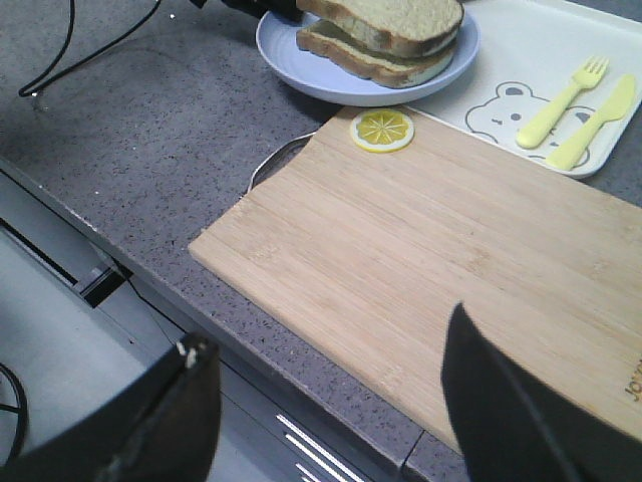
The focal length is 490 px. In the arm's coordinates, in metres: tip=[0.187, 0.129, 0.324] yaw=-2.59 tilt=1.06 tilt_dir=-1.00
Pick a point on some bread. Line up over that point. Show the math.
Bread: at (322, 37)
Going straight down, the gripper lands: below the image
Gap right in the image ≈ -0.005 m
Gap up in the image ≈ 0.421 m
Image right, in the arm's axes = (cos(yaw), sin(yaw)) = (cos(-2.59), sin(-2.59)) = (-0.852, -0.524)
Image up, in the arm's axes = (-sin(yaw), cos(yaw)) = (0.524, -0.852)
Move = gap right × image right + gap up × image up = -0.005 × (-0.852, -0.524) + 0.421 × (0.524, -0.852) = (0.225, -0.356) m
Goal = tip + move = (0.187, 0.129) + (0.225, -0.356) = (0.412, -0.227) m
Length of the move = √(0.225² + (-0.356)²) = 0.421 m
Lined up to begin with (within 0.02 m)? 0.421 ≥ 0.02, so no
